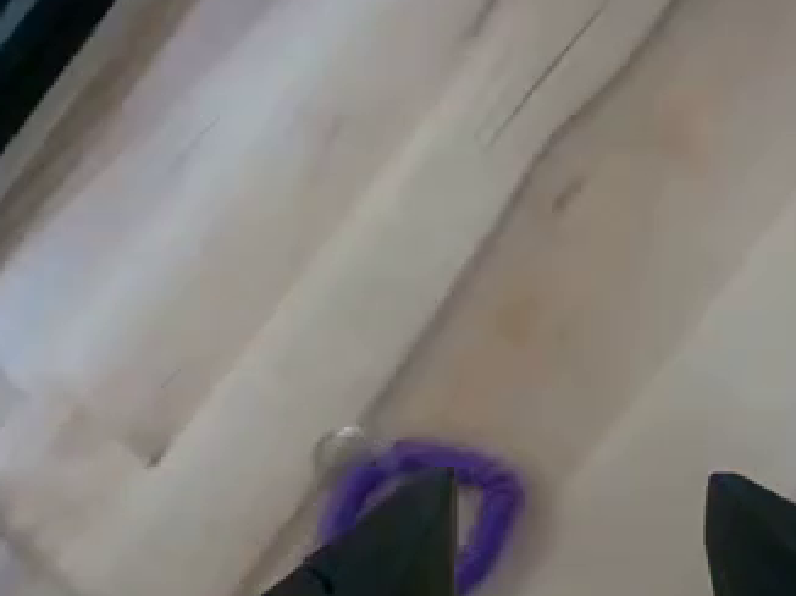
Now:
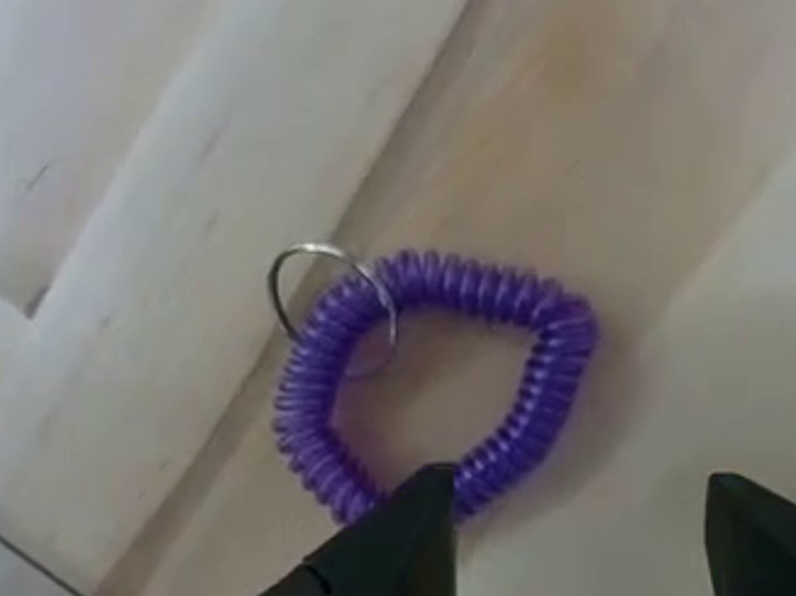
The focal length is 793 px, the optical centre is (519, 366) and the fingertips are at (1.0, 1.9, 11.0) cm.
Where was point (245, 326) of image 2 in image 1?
[293, 481]
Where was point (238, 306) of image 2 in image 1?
[290, 467]
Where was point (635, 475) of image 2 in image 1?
[549, 590]
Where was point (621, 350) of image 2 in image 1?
[540, 506]
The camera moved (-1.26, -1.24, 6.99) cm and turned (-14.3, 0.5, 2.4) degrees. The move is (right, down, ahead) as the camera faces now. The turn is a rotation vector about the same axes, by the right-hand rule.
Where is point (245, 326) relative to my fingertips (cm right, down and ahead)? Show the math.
Match in image 1: (293, 481)
Lens distortion: small
Corrected for the turn = (293, 481) rotated by (14.3, -0.5, -2.4) degrees = (288, 292)
Parallax in x = 288 - 245 = 43 px
Pixels from centre = 288 - 519 = -231 px
Depth = (focal length × move right - pixels from centre × move ahead) / parallax = (793 × (-1.26) - (-231) × 6.99) / 43 = (-999.18 - (-1614.69)) / 43 = 615.51 / 43 = 14.3 cm
Right of the camera = (x - centre x) × depth / focal length = (245 - 519) × 14.3 / 793 = -4.9 cm
Down from the camera = (y - centre y) × depth / focal length = (326 - 366) × 14.3 / 793 = -0.7 cm
Offset = (right, down, depth) - fingertips = (-4.9, -0.7, 14.3) - (1.0, 1.9, 11.0) = (-5.9, -2.6, 3.3) cm
Is that point where the fingertips would close? no
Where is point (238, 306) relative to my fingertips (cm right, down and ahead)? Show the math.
Match in image 1: (290, 467)
Lens distortion: small
Corrected for the turn = (290, 467) rotated by (14.3, -0.5, -2.4) degrees = (283, 278)
Parallax in x = 283 - 238 = 45 px
Pixels from centre = 283 - 519 = -236 px
Depth = (focal length × move right - pixels from centre × move ahead) / parallax = (793 × (-1.26) - (-236) × 6.99) / 45 = (-999.18 - (-1649.64)) / 45 = 650.46 / 45 = 14.5 cm
Right of the camera = (x - centre x) × depth / focal length = (238 - 519) × 14.5 / 793 = -5.1 cm
Down from the camera = (y - centre y) × depth / focal length = (306 - 366) × 14.5 / 793 = -1.1 cm
Offset = (right, down, depth) - fingertips = (-5.1, -1.1, 14.5) - (1.0, 1.9, 11.0) = (-6.1, -3.0, 3.5) cm
Is that point where the fingertips would close? no
